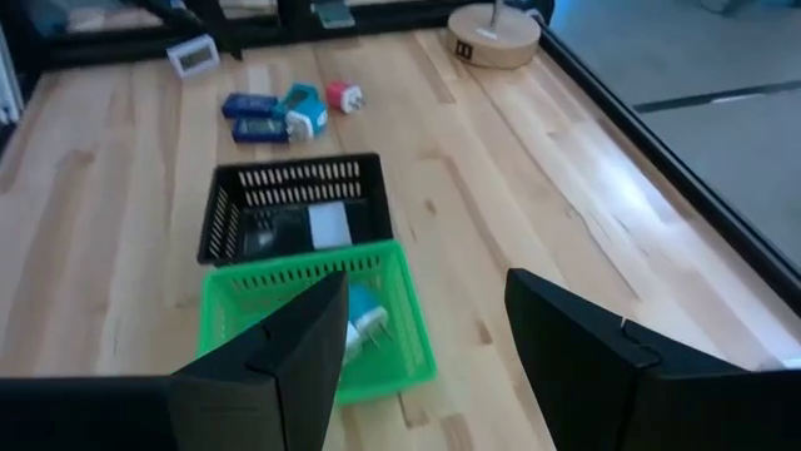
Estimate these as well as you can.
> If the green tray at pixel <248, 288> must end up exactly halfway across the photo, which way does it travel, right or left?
Right
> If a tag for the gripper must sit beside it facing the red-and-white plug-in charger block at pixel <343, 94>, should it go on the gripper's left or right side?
Left
